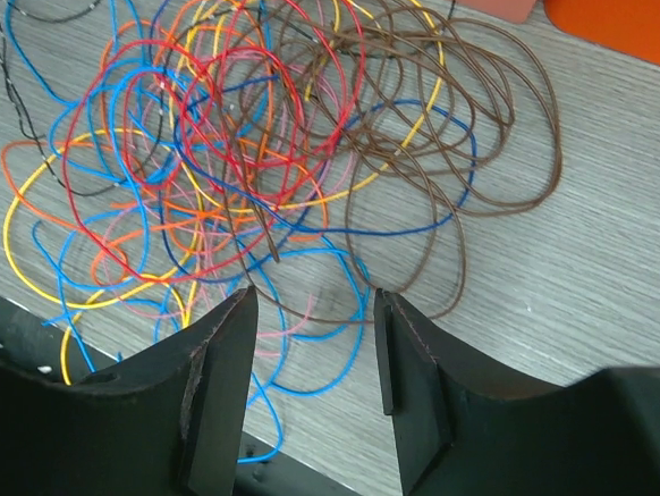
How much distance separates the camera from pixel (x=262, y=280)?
about 0.258 metres
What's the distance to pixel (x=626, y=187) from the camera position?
about 0.229 metres
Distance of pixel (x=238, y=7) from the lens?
about 0.243 metres
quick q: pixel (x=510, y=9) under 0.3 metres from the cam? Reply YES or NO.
YES
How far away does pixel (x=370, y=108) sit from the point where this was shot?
about 0.249 metres
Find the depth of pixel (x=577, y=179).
about 0.233 metres
